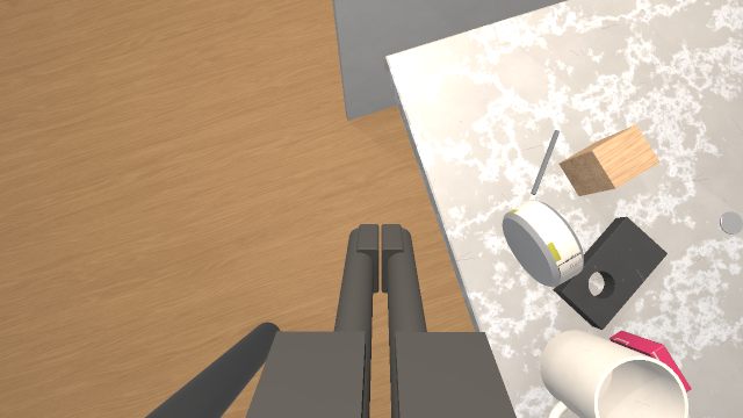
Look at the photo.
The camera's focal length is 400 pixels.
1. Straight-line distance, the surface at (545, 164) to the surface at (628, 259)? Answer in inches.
5.2
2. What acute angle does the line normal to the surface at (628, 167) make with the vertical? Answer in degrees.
0
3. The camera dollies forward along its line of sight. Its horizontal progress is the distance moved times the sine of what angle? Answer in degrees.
5
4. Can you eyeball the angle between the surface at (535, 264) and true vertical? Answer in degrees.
0
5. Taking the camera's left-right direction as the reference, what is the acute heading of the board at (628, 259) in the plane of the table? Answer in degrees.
47
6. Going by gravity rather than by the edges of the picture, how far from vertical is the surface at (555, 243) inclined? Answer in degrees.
86
